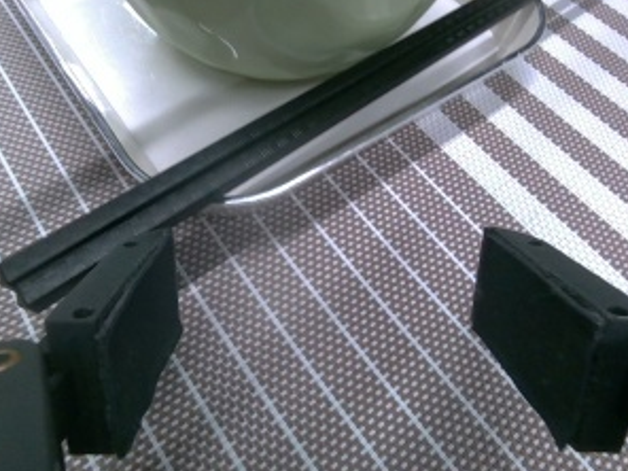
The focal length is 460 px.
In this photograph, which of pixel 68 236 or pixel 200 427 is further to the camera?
pixel 200 427

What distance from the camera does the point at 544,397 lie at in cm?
8.0

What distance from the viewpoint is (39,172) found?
0.13 m

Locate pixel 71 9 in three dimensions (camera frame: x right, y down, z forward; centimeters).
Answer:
(-8.9, -8.3, 16.1)

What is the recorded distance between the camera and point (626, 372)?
0.226ft

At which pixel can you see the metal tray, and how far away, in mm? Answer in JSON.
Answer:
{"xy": [151, 111], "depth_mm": 142}

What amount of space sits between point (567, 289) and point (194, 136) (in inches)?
4.24

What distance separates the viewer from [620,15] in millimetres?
193

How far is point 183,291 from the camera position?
0.12 metres

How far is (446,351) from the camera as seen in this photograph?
11.9 centimetres

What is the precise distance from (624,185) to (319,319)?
108 mm

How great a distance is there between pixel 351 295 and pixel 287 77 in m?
0.07

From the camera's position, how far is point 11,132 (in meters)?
0.13

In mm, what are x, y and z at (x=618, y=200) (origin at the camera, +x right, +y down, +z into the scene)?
(94, -11, 147)

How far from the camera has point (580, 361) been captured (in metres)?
0.07

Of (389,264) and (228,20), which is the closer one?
(228,20)
